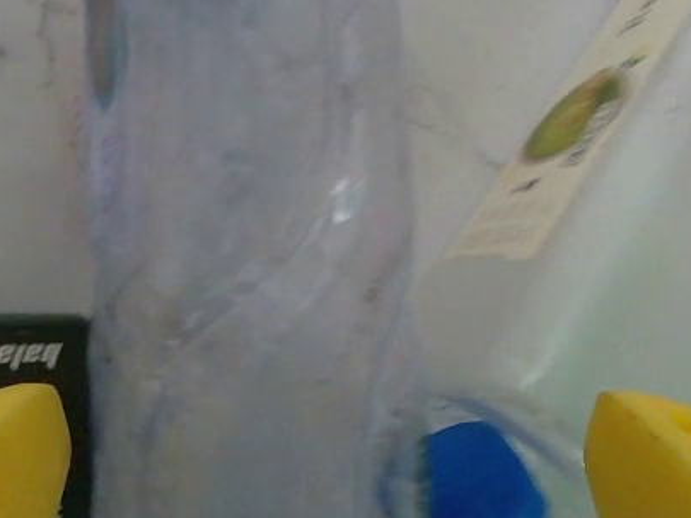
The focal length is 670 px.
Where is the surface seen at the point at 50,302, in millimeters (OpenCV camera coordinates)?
(-58, 8, 129)

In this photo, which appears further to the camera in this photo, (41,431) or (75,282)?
(75,282)

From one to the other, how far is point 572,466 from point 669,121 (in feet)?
0.234

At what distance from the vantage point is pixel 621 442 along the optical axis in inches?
3.50

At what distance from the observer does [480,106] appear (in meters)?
0.175

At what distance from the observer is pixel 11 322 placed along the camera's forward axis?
4.29 inches

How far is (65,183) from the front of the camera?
5.15 inches

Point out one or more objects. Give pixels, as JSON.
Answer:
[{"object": "clear blue-tinted bottle", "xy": [246, 201]}]

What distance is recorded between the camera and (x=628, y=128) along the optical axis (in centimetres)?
13.7

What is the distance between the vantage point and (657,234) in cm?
13.0

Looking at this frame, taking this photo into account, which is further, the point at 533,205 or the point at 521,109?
the point at 521,109

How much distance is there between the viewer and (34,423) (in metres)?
0.086

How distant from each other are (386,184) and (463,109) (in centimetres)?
3.5

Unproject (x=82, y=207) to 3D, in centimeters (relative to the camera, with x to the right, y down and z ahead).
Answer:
(-5.3, -1.0, 13.2)

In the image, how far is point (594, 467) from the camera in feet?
0.320

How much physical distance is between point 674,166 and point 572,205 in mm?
23

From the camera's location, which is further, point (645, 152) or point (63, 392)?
point (645, 152)

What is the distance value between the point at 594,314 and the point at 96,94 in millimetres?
105
